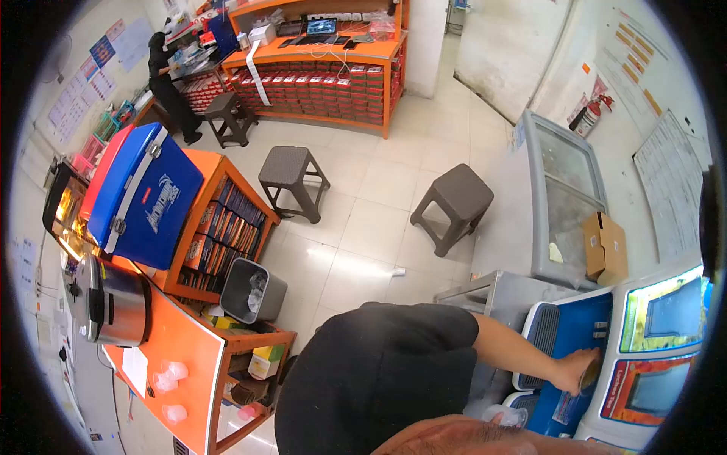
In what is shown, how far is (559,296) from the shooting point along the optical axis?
556mm

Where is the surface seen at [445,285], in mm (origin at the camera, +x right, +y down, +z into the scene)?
(520, 396, 1431)

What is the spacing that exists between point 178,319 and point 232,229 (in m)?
0.644

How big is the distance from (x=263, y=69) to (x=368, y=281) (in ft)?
6.814

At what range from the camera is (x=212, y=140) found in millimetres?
2039

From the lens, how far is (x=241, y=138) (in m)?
1.973

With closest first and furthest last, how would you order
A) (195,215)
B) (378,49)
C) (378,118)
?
(195,215) < (378,49) < (378,118)

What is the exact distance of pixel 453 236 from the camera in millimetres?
1250

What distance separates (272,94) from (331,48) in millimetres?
745

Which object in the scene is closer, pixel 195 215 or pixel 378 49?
pixel 195 215

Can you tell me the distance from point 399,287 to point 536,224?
96.7cm

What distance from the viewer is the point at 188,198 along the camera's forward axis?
2.551 ft

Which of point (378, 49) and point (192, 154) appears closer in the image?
point (192, 154)

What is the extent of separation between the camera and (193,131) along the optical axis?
2.166 metres

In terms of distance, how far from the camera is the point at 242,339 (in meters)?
0.713

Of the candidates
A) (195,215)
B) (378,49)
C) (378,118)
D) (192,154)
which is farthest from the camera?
(378,118)

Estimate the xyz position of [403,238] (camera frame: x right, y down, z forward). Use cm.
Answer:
(25.7, 9.3, 161.1)

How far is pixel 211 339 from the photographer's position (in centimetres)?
60.0

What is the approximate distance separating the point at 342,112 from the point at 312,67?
48.2 centimetres

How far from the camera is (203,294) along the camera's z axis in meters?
1.008

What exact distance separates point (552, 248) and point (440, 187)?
651 mm

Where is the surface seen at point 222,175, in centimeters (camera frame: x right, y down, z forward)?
(-71.4, -24.5, 97.1)

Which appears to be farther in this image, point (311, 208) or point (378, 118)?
point (378, 118)
